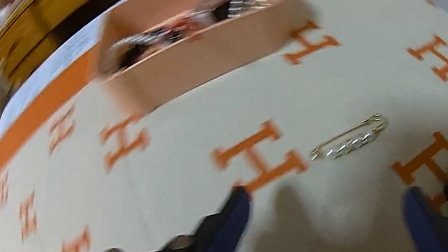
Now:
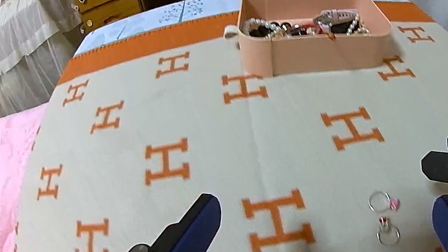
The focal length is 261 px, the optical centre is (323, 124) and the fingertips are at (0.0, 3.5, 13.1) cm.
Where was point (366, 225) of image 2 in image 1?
out of view
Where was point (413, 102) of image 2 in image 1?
[341, 87]
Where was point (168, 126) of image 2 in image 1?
[69, 216]
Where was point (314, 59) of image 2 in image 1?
[188, 71]
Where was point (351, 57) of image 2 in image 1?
[238, 49]
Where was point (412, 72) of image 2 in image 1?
[334, 38]
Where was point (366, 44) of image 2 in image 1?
[250, 25]
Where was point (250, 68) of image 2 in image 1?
[126, 108]
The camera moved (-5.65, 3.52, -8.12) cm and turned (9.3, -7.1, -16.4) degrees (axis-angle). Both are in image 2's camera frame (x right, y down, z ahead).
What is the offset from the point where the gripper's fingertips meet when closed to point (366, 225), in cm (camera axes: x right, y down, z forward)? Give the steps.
In image 1: out of view, so can't triangulate
Estimated depth ≈ 18.1 cm
Right of the camera ≈ 3.2 cm
Down from the camera ≈ 7.4 cm
Offset = (right, down, depth) − fingertips = (3.2, 7.4, 18.1) − (0.0, 3.5, 13.1) = (3.2, 3.9, 5.0) cm
Would closing now pinch that exact spot? no
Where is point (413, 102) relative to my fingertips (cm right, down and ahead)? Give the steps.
In image 1: (341, 87)
Lens distortion: small
Corrected for the turn = (341, 87) rotated by (-9.3, 7.1, 16.4) degrees = (377, 140)
Disparity in y = 140 − 102 = 38 px
Pixels from centre = 140 − 124 = 16 px
Depth = (focal length × move down − pixels from centre × move ahead) / disparity = (261 × 3.52 − 16 × (-8.12)) / 38 = (918.72 − (-129.92)) / 38 = 1048.64 / 38 = 27.6 cm
Right of the camera ≈ 9.9 cm
Down from the camera ≈ -2.4 cm
Offset = (right, down, depth) − fingertips = (9.9, -2.4, 27.6) − (0.0, 3.5, 13.1) = (9.9, -5.9, 14.5) cm
Would closing now pinch that exact spot? no
